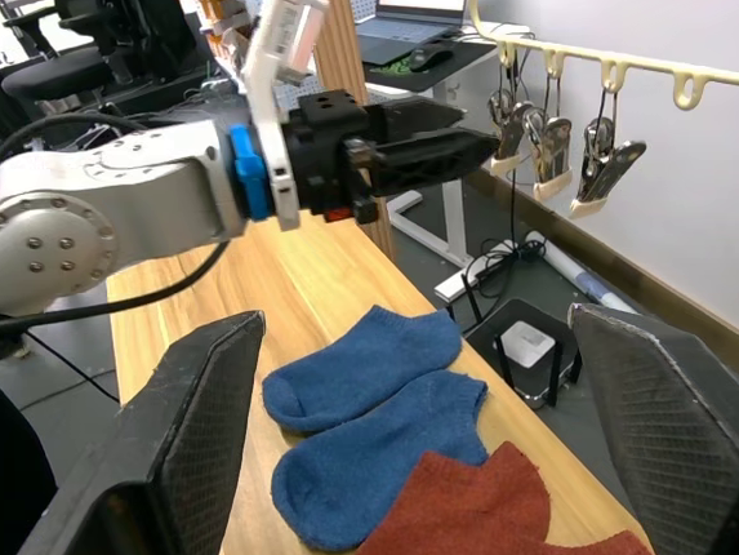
Hey, which is nearer the camera, the point at (316, 307) or the point at (617, 442)?
Options: the point at (316, 307) | the point at (617, 442)
the point at (617, 442)
Estimate how far from the lens the point at (662, 391) is.
Options: 0.073 m | 0.039 m
0.073 m
Would you say the point at (658, 298) is behind the point at (319, 417), depth-wise, from the camera's view?
Options: No | Yes
Yes
